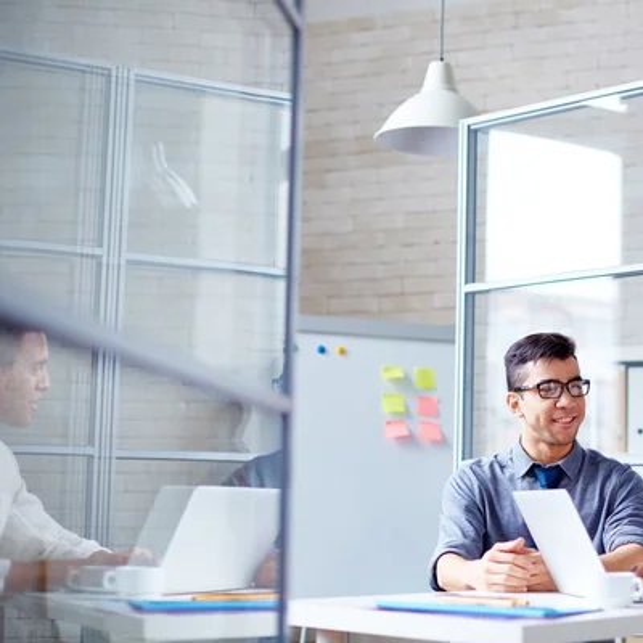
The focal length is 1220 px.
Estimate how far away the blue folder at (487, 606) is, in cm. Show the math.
Opposite edges: (374, 605), (597, 610)
Actual span ≈ 36.3 cm
Span in the image = √((597 − 374)² + (610 − 605)²) = 223 px
Distance = focal length × actual span / span in the image = 1220 × 36.3 / 223 = 198.6 cm
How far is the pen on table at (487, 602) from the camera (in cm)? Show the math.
Opposite edges: (434, 598), (529, 603)
Actual span ≈ 16.4 cm
Span in the image = √((529 − 434)² + (603 − 598)²) = 95 px
Distance = focal length × actual span / span in the image = 1220 × 16.4 / 95 = 210.6 cm
